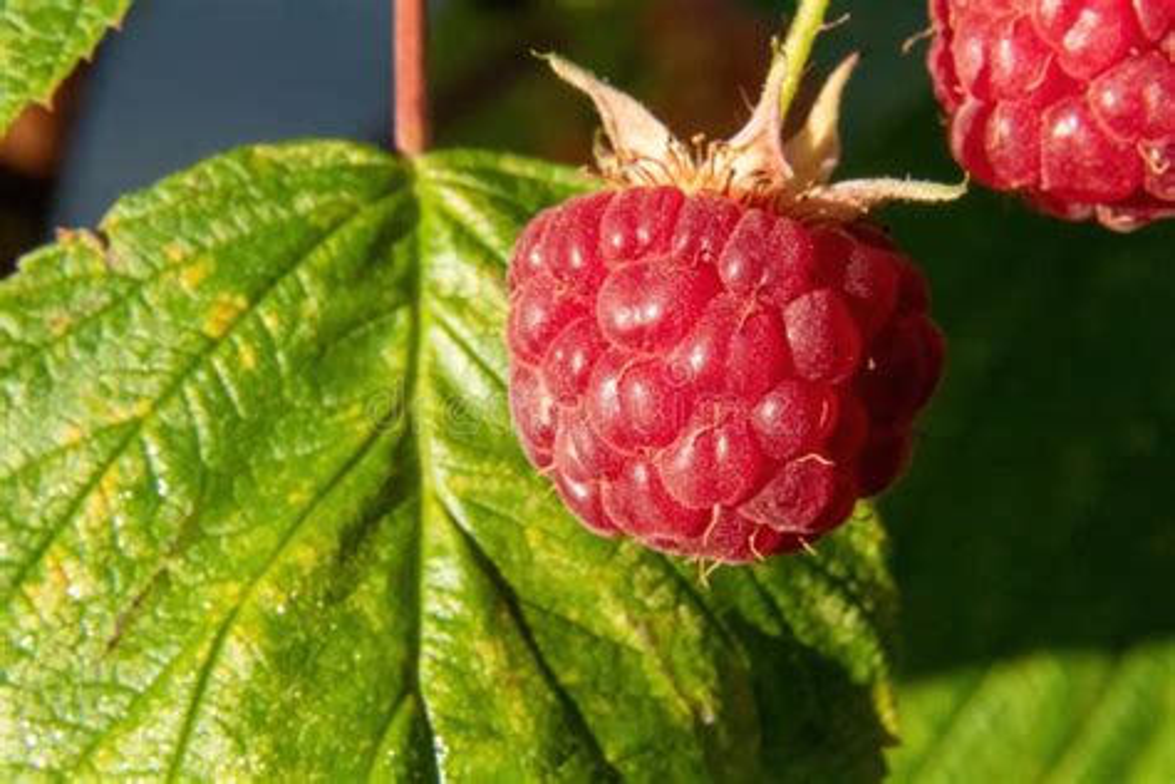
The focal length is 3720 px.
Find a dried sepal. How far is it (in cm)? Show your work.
Location: (744, 150)
Opposite edges: (551, 65), (963, 189)
Size in the image = sqrt((963 - 551)^2 + (189 - 65)^2) = 430 px
Physical size ≈ 1.9 cm
Depth = focal length * physical size / size in the image = 3720 * 1.9 / 430 = 16.4 cm
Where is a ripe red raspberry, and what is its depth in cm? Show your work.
Location: (717, 333)
Opposite edges: (707, 556), (782, 55)
Size in the image = sqrt((782 - 707)^2 + (556 - 55)^2) = 507 px
Physical size ≈ 2.2 cm
Depth = focal length * physical size / size in the image = 3720 * 2.2 / 507 = 16.1 cm
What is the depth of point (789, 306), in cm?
15.9
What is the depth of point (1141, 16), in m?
0.164
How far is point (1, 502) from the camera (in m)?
0.172
